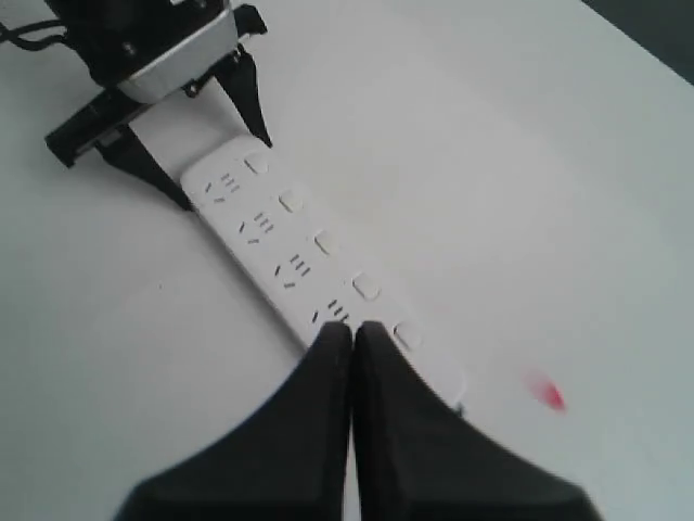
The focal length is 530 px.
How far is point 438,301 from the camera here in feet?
1.307

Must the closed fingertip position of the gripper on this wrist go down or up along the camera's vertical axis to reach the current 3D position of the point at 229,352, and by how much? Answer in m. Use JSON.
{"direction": "down", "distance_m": 0.046}

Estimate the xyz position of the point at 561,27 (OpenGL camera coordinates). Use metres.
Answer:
(0.205, 0.199, -0.513)

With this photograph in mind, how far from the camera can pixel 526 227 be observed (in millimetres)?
426

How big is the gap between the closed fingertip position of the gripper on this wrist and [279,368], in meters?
0.259

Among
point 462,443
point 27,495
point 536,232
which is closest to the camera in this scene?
point 462,443

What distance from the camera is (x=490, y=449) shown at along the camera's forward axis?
2.67 inches

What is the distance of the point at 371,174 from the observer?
442 millimetres

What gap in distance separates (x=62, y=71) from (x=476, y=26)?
0.374 metres

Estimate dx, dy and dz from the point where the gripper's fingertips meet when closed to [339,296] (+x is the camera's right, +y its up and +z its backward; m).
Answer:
(-0.006, -0.007, -0.244)

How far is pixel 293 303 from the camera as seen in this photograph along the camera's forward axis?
36.1cm

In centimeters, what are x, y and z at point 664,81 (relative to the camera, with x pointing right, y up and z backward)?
(28.8, 14.0, -48.9)

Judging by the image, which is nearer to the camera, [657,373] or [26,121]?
[657,373]

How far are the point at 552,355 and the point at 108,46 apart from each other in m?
0.346

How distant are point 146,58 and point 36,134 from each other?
0.204m

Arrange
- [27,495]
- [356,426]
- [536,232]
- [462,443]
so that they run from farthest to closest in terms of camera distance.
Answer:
1. [536,232]
2. [27,495]
3. [356,426]
4. [462,443]

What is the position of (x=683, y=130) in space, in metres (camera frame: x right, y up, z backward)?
(0.293, 0.092, -0.467)

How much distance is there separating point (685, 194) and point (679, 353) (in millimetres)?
135

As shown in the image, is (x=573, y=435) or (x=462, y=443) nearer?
(x=462, y=443)

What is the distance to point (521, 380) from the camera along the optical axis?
14.82 inches

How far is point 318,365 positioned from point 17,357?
1.159 feet

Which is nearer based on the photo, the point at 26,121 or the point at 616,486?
the point at 616,486

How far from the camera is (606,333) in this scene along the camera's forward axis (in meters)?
0.392

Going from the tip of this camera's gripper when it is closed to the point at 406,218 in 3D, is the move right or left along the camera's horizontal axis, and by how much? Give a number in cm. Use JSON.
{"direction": "right", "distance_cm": 4.7}

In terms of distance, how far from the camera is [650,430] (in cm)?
36.5

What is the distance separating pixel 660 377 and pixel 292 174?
30.3 cm

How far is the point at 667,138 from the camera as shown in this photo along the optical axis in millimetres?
464
